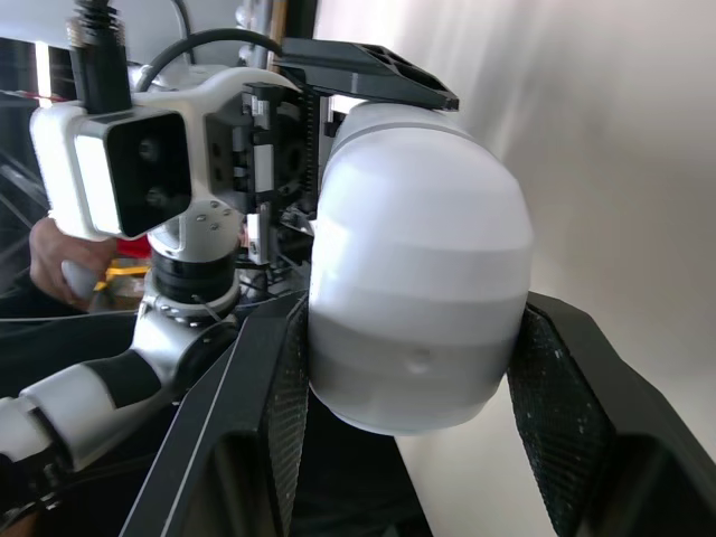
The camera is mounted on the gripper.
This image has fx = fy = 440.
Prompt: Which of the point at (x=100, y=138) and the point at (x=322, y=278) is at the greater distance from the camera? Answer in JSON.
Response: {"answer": "point at (x=100, y=138)"}

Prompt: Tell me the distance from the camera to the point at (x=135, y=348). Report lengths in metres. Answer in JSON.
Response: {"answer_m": 0.339}

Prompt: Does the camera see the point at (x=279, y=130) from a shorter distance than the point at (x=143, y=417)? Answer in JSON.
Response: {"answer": true}

